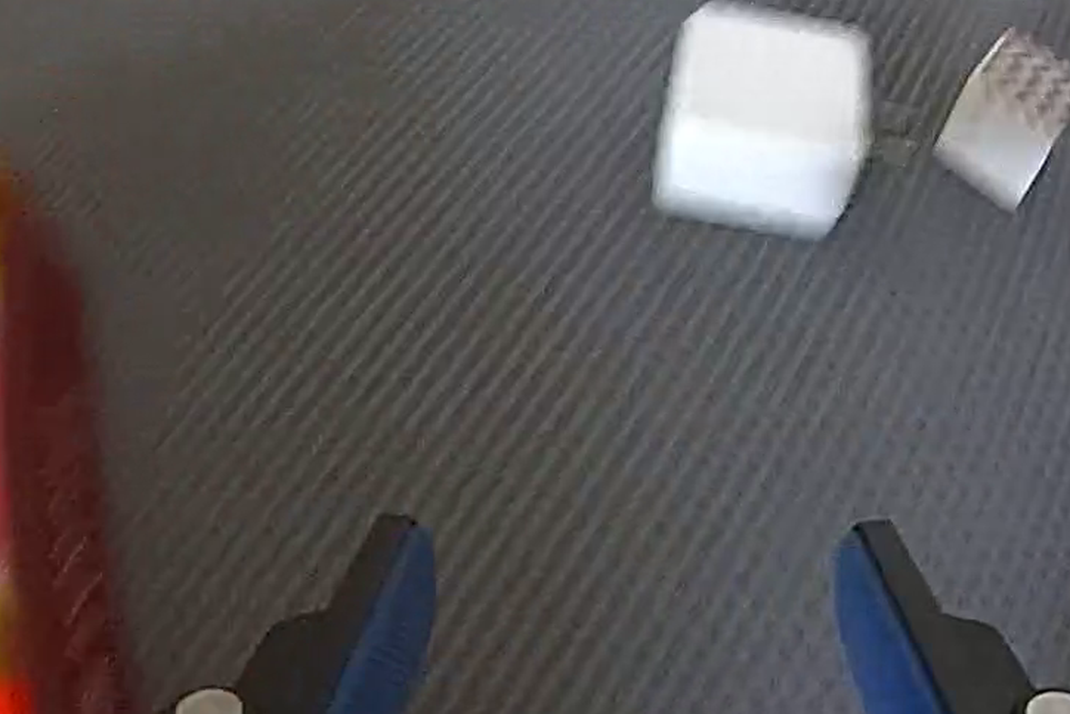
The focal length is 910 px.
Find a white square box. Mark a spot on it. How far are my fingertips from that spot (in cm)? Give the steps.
Where the fingertips would meet: pixel (636, 524), depth ~ 13.1 cm
White square box: pixel (767, 95), depth ~ 23.7 cm
Ahead = object depth - fingertip depth = 23.7 - 13.1 = 10.6 cm
Right of the fingertips ~ 3.5 cm
Down from the fingertips ~ -8.6 cm
Distance = sqrt(ahead**2 + right**2 + down**2) = sqrt(10.6**2 + 3.5**2 + (-8.6)**2) = 14.1 cm
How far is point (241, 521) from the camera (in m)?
0.203
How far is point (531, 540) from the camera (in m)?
0.205
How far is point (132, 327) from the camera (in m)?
0.227
